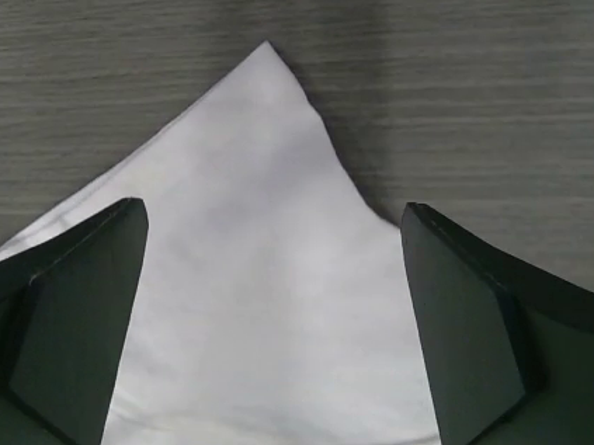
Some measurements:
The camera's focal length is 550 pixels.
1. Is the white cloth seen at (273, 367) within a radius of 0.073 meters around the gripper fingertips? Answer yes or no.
no
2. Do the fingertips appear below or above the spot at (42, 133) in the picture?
below
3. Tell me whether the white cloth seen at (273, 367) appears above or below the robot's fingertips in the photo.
below
